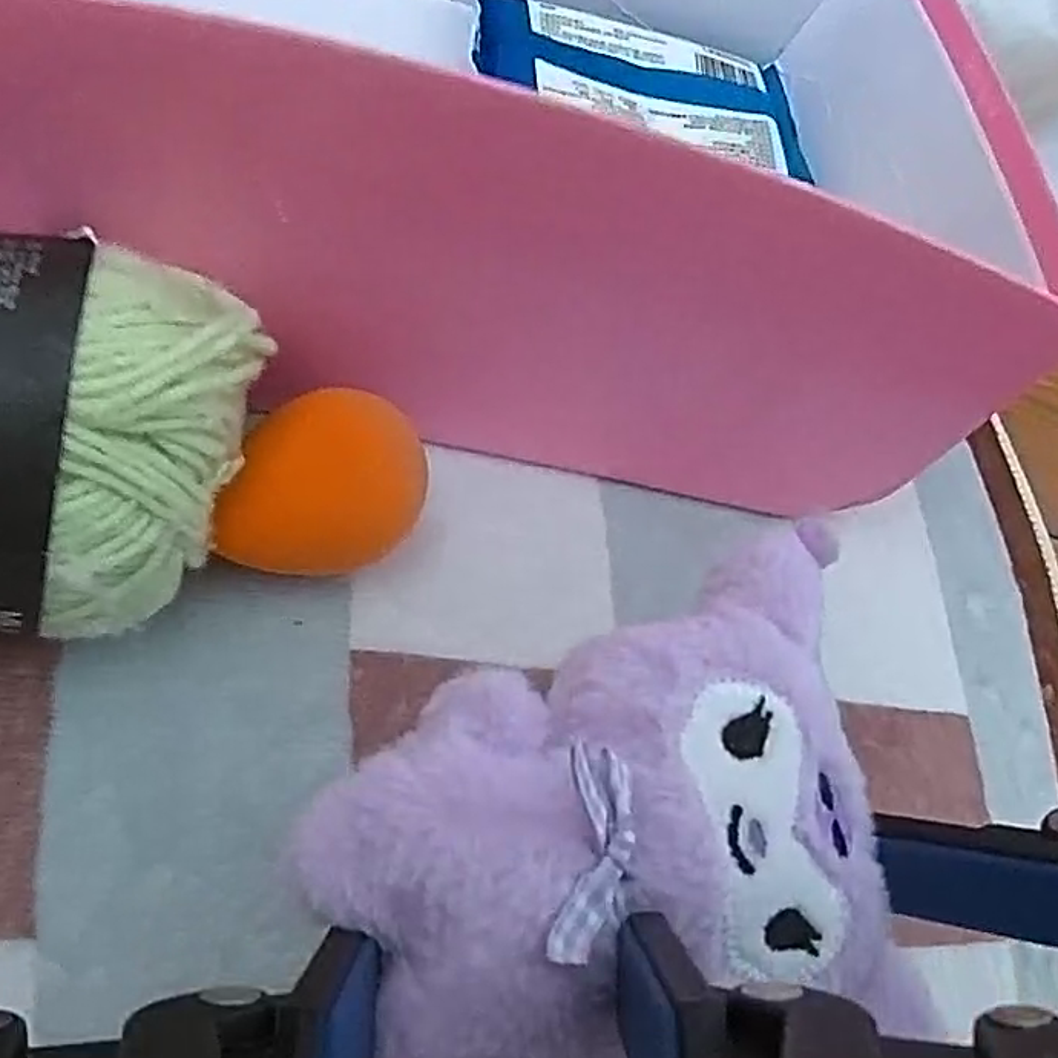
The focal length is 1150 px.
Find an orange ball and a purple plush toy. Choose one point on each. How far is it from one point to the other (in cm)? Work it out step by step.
Orange ball: at (331, 482), depth ≈ 22.9 cm
Purple plush toy: at (681, 773), depth ≈ 16.6 cm
Difference in the image plane ≈ 8.1 cm
Depth difference = 22.9 - 16.6 = 6.3 cm
Distance = √(difference in the image plane² + depth difference²) = √(8.1² + 6.3²) = 10.3 cm
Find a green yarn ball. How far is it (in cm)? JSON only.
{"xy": [170, 350], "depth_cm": 18.3}
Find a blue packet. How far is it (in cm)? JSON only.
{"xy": [698, 94], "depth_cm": 35.2}
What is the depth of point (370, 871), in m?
0.148
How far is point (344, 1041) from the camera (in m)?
0.116
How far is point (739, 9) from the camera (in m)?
0.360
